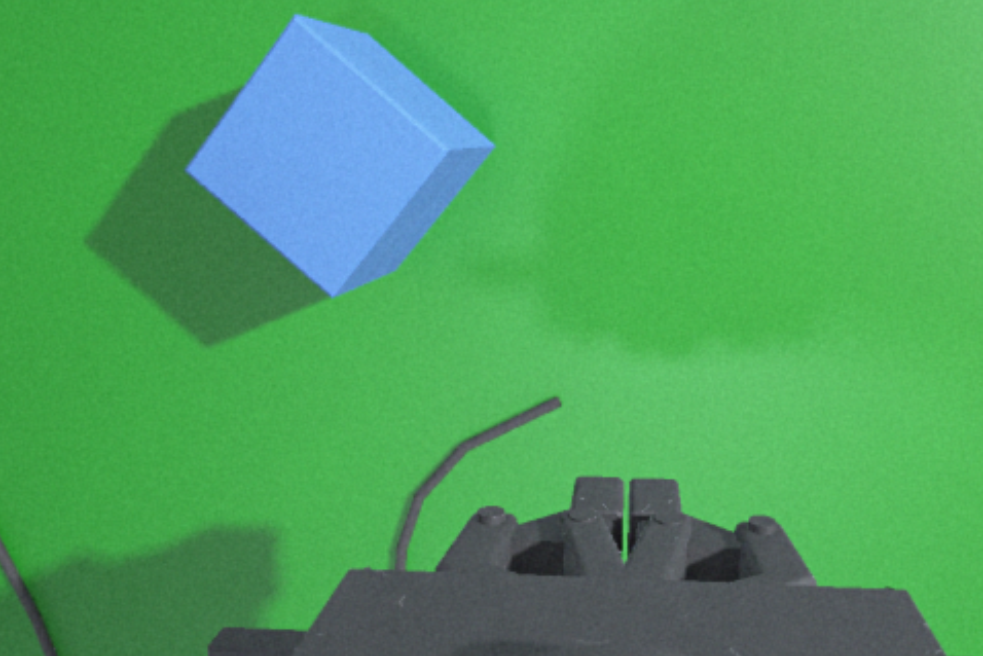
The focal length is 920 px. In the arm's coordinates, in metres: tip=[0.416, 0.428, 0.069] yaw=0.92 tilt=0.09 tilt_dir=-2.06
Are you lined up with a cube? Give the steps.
Cube: at (338, 155)
Spot straight below the gripper: (658, 386)
Error right in the picture ≈ -0.077 m
Error up in the picture ≈ 0.068 m
Picture right, in the arm's axes = (cos(yaw), sin(yaw)) = (cos(0.92), sin(0.92)) = (0.606, 0.796)
Picture up, in the arm's axes = (-sin(yaw), cos(yaw)) = (-0.796, 0.606)
Move = error right × picture right + error up × picture up = -0.077 × (0.606, 0.796) + 0.068 × (-0.796, 0.606) = (-0.101, -0.020) m
New position = tip + move = (0.416, 0.428) + (-0.101, -0.020) = (0.315, 0.408) m
Distance to move = √((-0.101)² + (-0.020)²) = 0.103 m
Lined up (within 0.02 m)? 0.103 ≥ 0.02, so no
